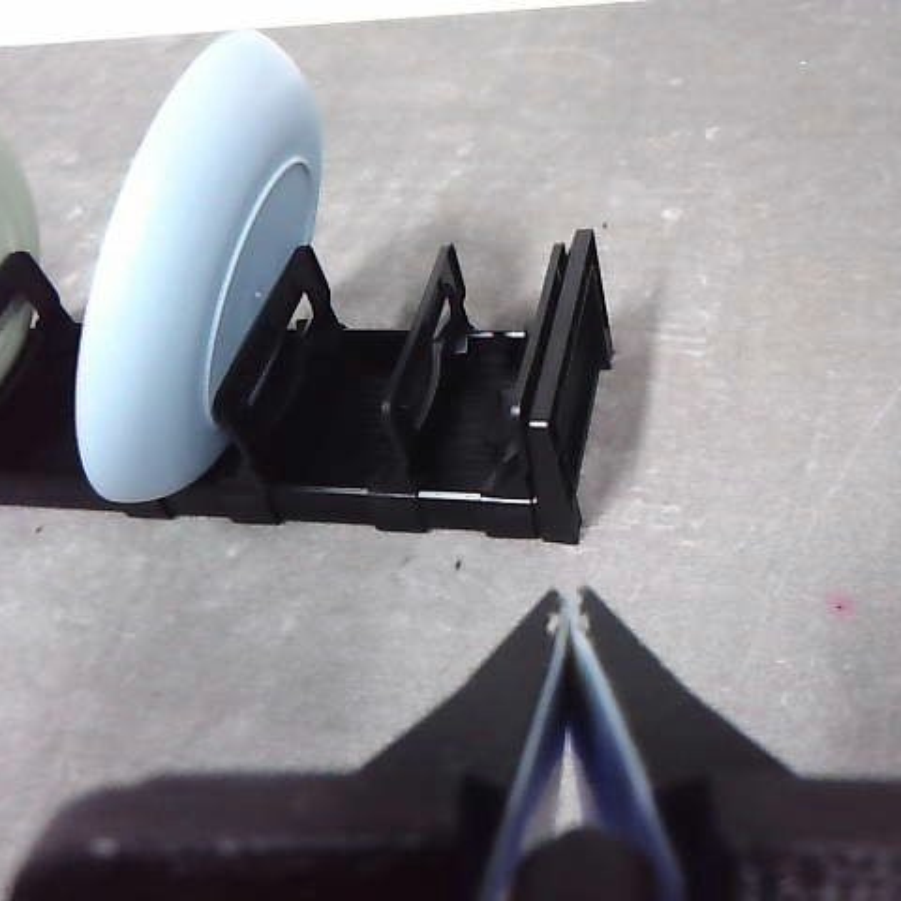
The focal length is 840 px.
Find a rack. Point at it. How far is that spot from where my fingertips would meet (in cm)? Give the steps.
Where the fingertips would meet: pixel (577, 651), depth ~ 12.3 cm
Rack: pixel (445, 423), depth ~ 40.3 cm
Forward = object depth - fingertip depth = 40.3 - 12.3 = 28.0 cm
Right of the fingertips ~ -6.1 cm
Down from the fingertips ~ -4.1 cm
Distance = sqrt(forward**2 + right**2 + down**2) = sqrt(28.0**2 + (-6.1)**2 + (-4.1)**2) = 28.9 cm
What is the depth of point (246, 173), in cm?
29.6
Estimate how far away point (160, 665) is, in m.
0.36
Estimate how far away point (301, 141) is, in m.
0.34
